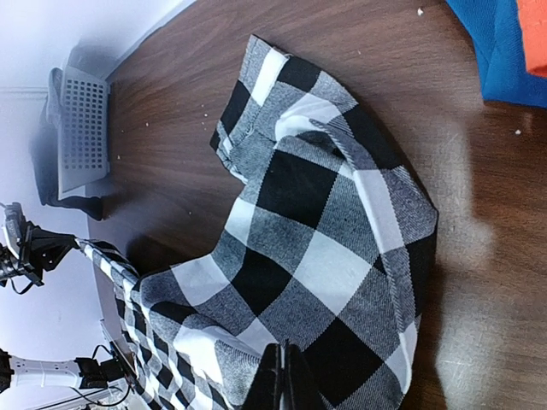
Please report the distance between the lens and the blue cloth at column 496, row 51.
roughly 3.0 in

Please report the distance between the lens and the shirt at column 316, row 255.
roughly 6.9 in

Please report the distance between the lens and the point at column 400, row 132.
roughly 5.6 in

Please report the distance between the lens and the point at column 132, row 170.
roughly 15.6 in

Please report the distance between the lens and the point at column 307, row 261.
roughly 7.1 in

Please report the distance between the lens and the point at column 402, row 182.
roughly 5.1 in

